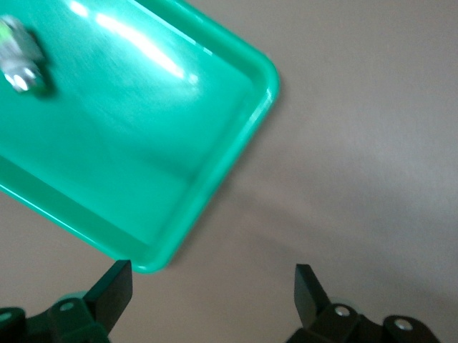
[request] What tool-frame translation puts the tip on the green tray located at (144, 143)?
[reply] 8.0 cm left, 8.3 cm up, 13.0 cm forward
